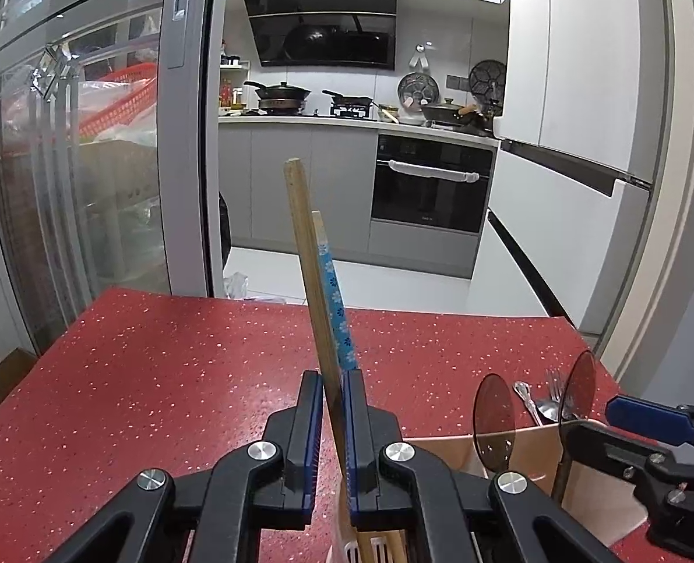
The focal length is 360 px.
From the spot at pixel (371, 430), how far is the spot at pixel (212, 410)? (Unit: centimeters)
It comes to 28.5 centimetres.
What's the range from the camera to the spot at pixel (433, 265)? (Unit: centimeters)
Approximately 197.7 centimetres.
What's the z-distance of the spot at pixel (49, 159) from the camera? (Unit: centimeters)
That's 48.1 centimetres.
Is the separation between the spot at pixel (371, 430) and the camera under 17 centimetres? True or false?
True
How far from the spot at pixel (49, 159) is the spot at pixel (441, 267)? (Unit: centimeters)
It's about 185.7 centimetres.
